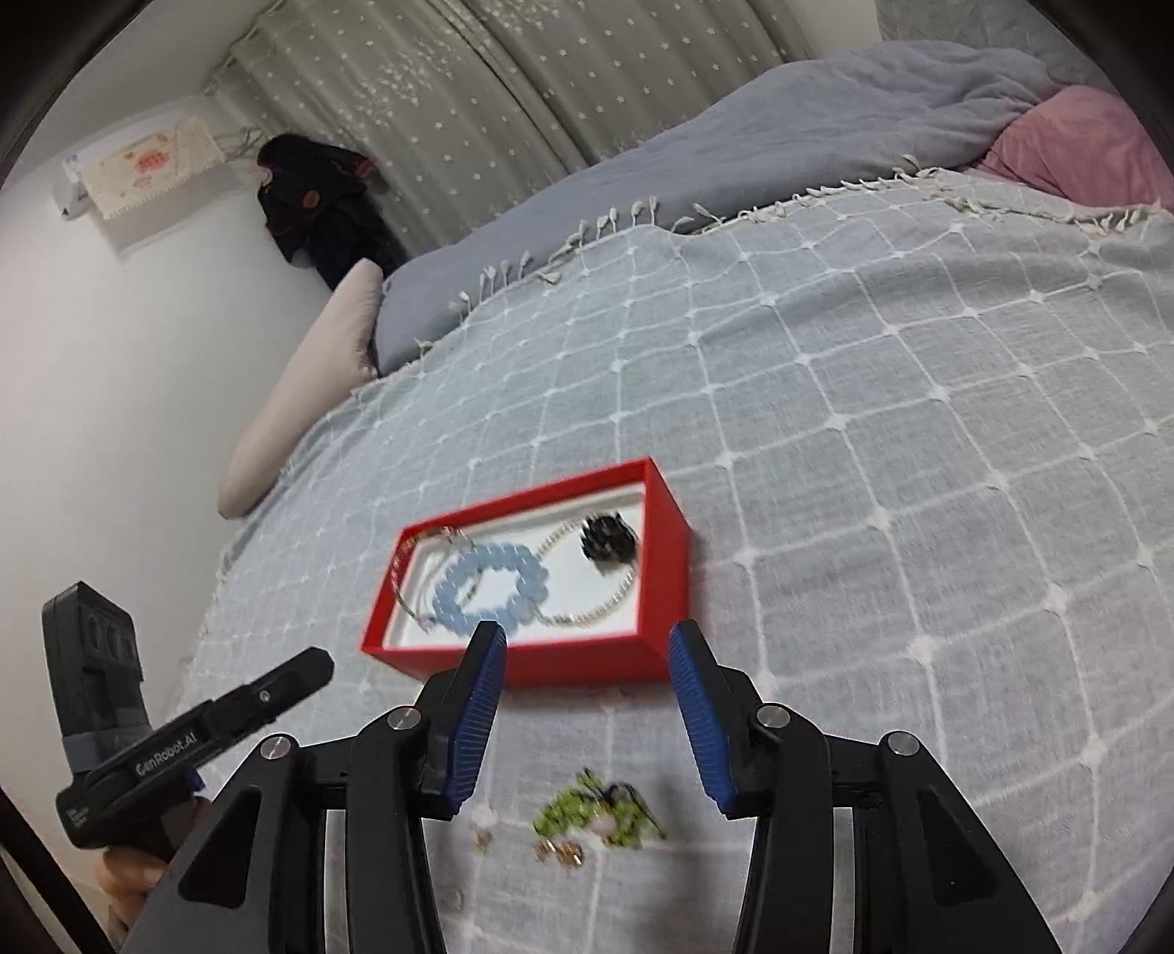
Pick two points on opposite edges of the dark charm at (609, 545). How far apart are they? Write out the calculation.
Actual size ≈ 2.3 cm
Endpoints: (609, 515), (609, 563)
Size in the image = 563 - 515 = 48 px
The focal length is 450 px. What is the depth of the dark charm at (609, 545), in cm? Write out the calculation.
Distance = focal length · actual size / size in the image = 450 · 2.3 / 48 = 21.6 cm
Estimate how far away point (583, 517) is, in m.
0.239
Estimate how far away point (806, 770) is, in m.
0.061
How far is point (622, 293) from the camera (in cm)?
48.7
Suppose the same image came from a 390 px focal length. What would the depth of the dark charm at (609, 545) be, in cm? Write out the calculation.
Distance = focal length · actual size / size in the image = 390 · 2.3 / 48 = 18.7 cm
